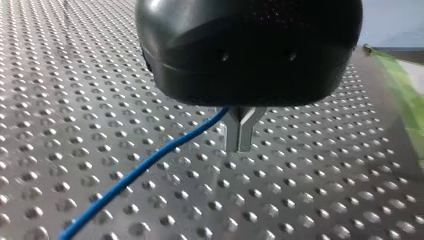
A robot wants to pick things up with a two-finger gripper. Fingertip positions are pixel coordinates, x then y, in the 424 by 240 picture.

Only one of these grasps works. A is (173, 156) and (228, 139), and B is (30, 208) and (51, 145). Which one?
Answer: A

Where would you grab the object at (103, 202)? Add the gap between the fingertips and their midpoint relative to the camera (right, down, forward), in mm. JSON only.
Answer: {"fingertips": [[69, 181], [220, 144]], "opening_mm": 89, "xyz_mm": [-33, 17, 171]}

